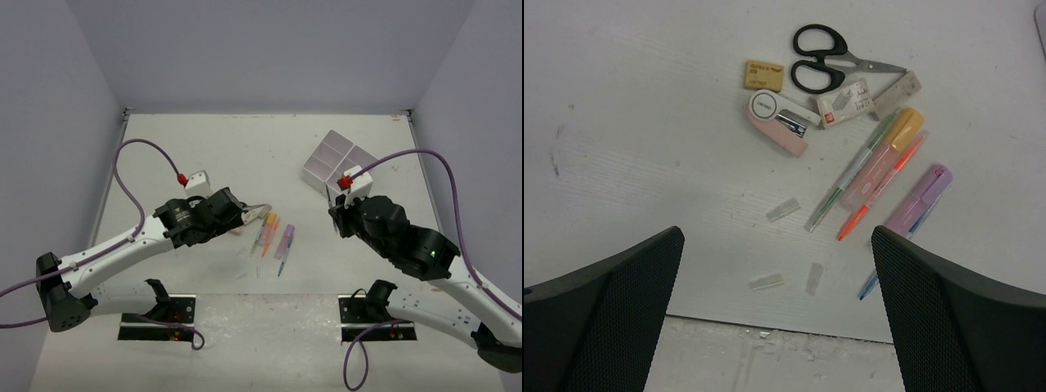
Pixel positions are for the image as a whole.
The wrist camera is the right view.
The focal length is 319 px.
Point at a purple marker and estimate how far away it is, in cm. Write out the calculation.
Position in the image: (919, 200)
Edge pixels: (910, 192), (929, 208)
Apparent size = √((929 - 910)² + (208 - 192)²) = 25 px
Actual size ≈ 2.5 cm
Depth = focal length × actual size / apparent size = 319 × 2.5 / 25 = 31.9 cm
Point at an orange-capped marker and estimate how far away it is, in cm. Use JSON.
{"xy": [883, 159], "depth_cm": 31.5}
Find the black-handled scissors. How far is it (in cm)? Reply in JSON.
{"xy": [818, 59], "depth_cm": 28.8}
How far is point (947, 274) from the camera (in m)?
0.091
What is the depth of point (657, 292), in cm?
12.6
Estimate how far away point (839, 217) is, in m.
0.330
